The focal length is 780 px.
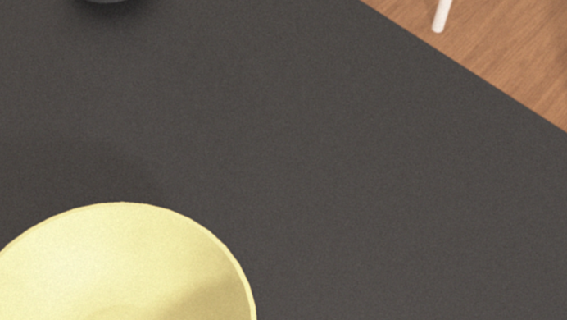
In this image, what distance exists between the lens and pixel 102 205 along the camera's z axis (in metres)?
0.52

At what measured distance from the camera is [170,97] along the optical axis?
0.64 meters

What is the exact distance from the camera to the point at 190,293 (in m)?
0.53

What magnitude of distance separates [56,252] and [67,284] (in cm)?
2.4

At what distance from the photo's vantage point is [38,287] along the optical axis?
0.52m

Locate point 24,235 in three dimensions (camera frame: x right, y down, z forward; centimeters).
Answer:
(-16.5, 4.8, 50.2)

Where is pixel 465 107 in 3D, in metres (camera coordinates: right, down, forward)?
(0.152, -0.044, 0.645)

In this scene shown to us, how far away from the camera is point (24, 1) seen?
2.254 ft

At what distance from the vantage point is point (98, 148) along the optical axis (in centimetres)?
60.5

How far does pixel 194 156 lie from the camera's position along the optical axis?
1.986ft

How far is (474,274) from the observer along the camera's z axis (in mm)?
559

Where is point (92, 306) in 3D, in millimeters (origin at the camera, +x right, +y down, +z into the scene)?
(-129, 99, 528)

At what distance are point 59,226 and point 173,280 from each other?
83mm

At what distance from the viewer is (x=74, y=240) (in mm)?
522
